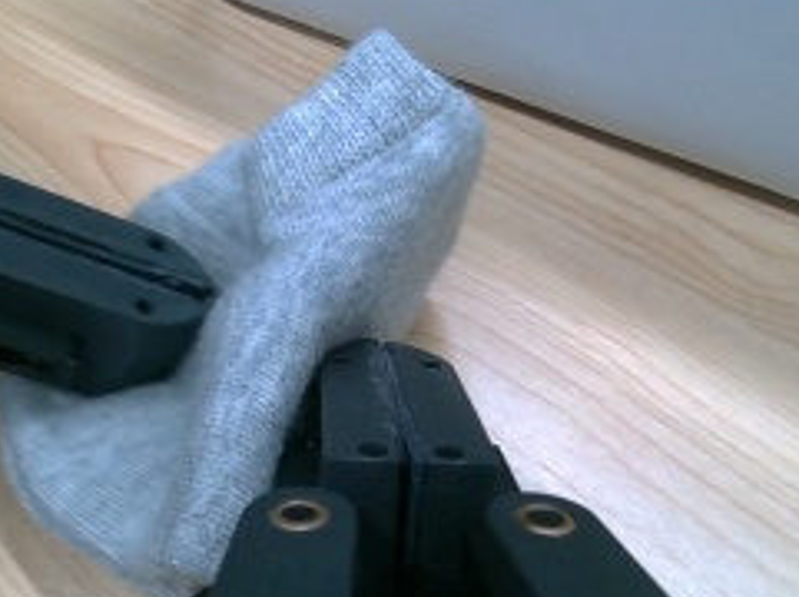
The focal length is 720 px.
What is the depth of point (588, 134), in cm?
16.6
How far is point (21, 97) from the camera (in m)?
0.201
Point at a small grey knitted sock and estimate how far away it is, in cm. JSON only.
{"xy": [313, 217], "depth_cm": 9.0}
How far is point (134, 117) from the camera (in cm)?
19.0
